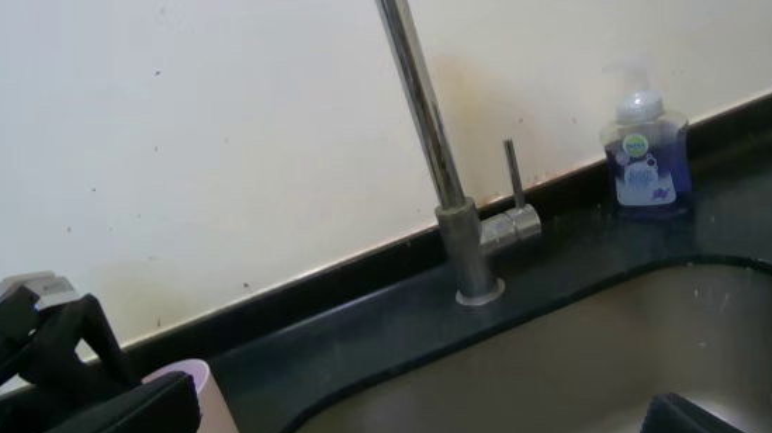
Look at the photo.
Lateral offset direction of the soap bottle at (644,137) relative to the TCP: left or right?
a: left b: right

b

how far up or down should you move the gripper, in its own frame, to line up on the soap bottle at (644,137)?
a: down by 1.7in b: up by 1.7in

a

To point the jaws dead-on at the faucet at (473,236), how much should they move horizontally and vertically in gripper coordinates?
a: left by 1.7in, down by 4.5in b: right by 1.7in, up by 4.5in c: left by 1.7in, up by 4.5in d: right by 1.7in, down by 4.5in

d

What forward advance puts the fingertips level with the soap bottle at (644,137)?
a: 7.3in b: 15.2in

b

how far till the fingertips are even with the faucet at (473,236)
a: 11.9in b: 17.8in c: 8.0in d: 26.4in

a

